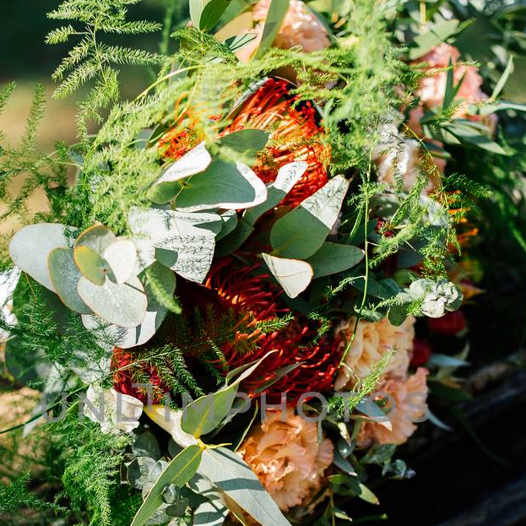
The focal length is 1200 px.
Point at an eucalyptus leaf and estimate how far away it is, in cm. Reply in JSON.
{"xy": [252, 495], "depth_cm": 68.2}
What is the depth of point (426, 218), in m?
0.712
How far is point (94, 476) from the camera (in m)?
0.709
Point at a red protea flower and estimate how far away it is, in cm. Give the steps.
Position in the image: (283, 140)
Opposite edges: (177, 116), (330, 148)
Size in the image = sqrt((330 - 177)**2 + (148 - 116)**2) = 156 px
Physical size ~ 9.3 cm
Distance = focal length * physical size / size in the image = 1200 * 9.3 / 156 = 71.5 cm
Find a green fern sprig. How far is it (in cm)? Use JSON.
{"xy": [97, 49], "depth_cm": 69.1}
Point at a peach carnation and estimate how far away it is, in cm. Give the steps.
Position in the image: (288, 457)
Opposite edges: (268, 409), (306, 500)
Size in the image = sqrt((306 - 268)**2 + (500 - 409)**2) = 99 px
Physical size ~ 5.8 cm
Distance = focal length * physical size / size in the image = 1200 * 5.8 / 99 = 70.3 cm
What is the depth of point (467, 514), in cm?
87.8
